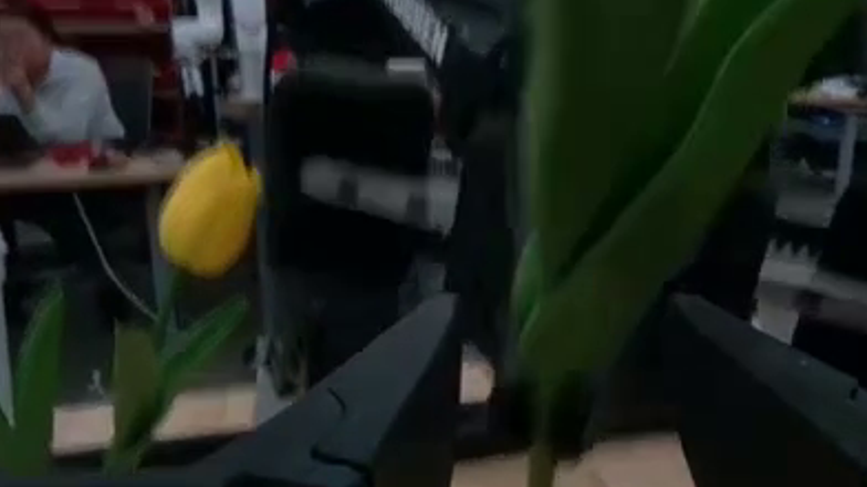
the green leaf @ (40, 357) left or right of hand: left
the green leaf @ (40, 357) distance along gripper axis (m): 0.142
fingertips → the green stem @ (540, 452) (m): 0.021
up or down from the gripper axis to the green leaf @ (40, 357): down
